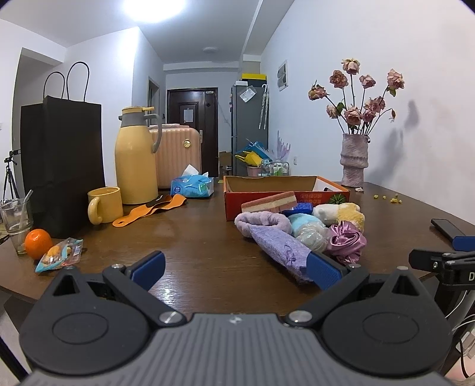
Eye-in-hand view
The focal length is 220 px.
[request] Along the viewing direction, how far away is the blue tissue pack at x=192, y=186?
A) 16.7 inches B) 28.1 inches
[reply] B
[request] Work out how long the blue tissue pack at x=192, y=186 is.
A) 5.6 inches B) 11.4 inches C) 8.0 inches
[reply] A
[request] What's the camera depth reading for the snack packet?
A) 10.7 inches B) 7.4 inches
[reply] A
